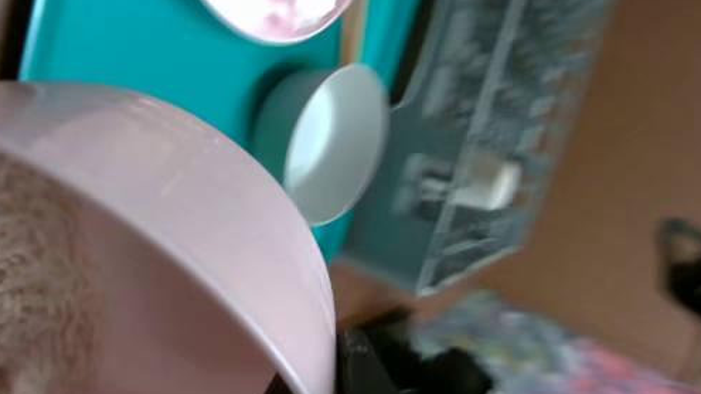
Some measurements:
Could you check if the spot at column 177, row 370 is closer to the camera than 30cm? Yes.
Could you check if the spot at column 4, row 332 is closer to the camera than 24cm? Yes.
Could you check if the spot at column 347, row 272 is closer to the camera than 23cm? No.
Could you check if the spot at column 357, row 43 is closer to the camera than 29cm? No.
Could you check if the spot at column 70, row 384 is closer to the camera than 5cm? No.
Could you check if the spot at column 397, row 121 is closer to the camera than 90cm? Yes.
